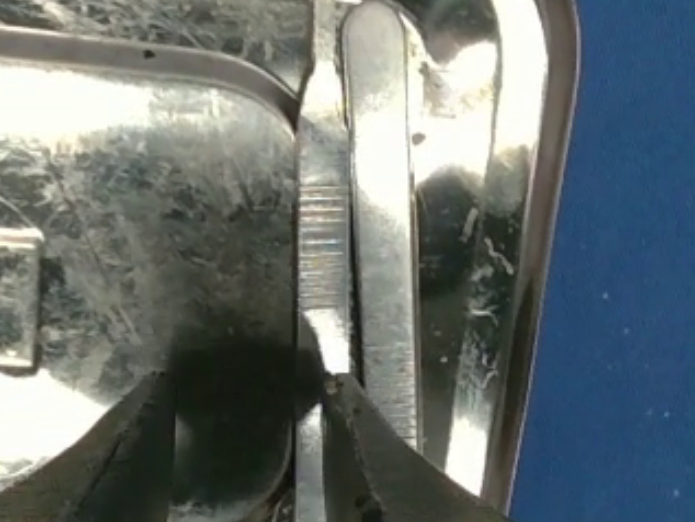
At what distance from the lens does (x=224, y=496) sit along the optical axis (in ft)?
0.535

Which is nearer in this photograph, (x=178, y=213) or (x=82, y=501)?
(x=82, y=501)

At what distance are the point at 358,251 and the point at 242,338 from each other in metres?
0.027

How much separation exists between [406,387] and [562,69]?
6.3 cm

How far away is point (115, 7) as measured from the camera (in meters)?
0.145

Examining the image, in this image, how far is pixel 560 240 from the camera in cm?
16.1

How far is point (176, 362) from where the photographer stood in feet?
0.516

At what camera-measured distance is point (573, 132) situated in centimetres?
15.8

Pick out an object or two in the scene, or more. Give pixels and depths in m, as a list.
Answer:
- slim instrument (382, 194): 0.154 m

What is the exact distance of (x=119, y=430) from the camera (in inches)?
4.34

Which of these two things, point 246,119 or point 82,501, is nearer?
point 82,501

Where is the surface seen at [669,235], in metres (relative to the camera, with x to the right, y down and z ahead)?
(0.060, -0.005, 0.164)

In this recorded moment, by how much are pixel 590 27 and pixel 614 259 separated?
0.043 metres

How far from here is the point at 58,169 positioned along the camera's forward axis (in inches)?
5.85

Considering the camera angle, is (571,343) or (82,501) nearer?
(82,501)

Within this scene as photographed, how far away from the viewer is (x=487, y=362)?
160 mm

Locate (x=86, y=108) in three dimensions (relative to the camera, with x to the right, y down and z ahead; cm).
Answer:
(-4.6, -2.7, 14.7)
